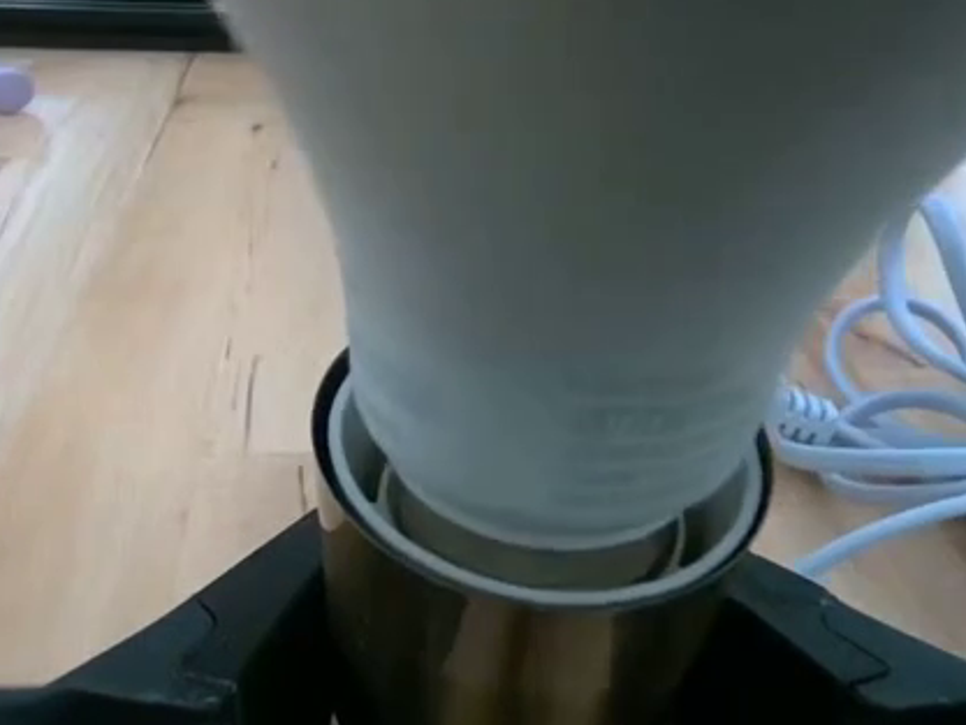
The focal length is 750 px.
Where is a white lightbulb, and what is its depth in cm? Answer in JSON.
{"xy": [621, 156], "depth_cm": 4.0}
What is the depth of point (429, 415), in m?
0.06
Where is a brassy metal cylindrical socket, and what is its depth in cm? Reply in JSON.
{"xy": [520, 645], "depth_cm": 6.5}
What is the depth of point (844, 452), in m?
0.16
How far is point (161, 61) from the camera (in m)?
0.40
